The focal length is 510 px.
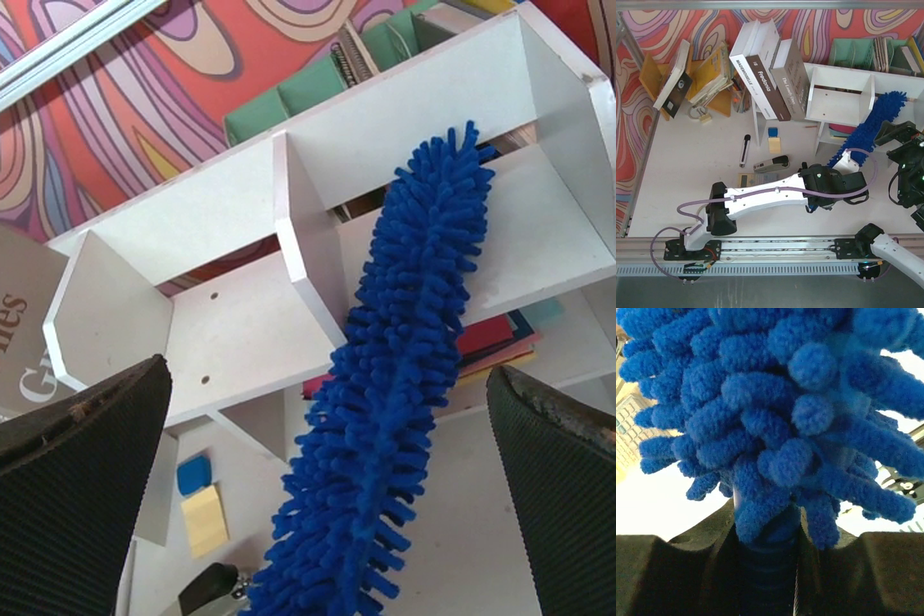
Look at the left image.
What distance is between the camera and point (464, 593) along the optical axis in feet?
1.512

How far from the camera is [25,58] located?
56.2 cm

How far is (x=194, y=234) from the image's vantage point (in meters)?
0.453

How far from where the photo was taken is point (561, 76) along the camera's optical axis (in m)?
0.289

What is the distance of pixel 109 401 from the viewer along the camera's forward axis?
4.42 inches

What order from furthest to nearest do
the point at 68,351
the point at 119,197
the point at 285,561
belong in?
the point at 119,197 → the point at 68,351 → the point at 285,561

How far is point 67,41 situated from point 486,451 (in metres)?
0.629

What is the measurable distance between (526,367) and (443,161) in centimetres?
19.6

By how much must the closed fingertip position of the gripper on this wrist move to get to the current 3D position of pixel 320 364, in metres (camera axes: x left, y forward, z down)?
(-0.004, 0.234, 0.023)

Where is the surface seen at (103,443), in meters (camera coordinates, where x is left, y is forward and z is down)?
(0.043, 0.109, 0.029)

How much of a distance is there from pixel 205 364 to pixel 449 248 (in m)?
0.227

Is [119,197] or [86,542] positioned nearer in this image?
[86,542]

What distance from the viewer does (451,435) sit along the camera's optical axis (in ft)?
1.837

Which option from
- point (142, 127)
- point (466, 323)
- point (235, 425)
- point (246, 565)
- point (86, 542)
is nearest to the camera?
point (86, 542)

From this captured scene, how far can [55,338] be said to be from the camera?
370mm

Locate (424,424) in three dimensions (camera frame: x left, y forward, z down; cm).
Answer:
(-7.3, 31.5, 7.3)

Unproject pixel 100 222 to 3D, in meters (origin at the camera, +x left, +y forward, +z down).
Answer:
(0.175, 0.439, -0.072)

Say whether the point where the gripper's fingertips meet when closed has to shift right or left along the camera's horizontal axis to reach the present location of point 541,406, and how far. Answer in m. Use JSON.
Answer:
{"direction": "right", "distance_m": 0.046}

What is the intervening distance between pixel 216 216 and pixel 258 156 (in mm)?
69

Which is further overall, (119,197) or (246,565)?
(119,197)

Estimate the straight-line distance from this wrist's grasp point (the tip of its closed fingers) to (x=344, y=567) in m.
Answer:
0.163

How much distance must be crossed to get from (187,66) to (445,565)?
2.118ft

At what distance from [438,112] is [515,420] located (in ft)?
1.015

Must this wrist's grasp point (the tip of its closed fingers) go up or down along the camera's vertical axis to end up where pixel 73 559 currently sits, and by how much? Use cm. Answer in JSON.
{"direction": "down", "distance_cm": 2.9}

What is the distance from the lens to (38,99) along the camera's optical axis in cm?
64.3

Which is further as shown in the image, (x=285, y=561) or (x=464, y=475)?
(x=464, y=475)

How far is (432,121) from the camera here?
38.3 cm
